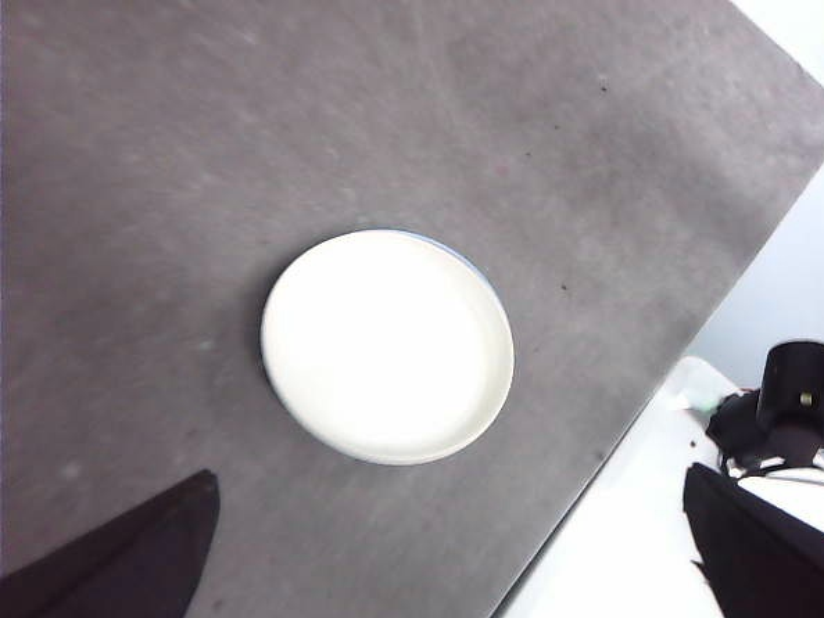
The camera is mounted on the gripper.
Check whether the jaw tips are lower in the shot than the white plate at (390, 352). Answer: Yes.
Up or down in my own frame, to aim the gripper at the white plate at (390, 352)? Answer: You'd move down.
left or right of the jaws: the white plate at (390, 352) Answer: Left, as far as I can tell.
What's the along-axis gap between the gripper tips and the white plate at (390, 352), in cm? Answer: Approx. 37.4 centimeters.
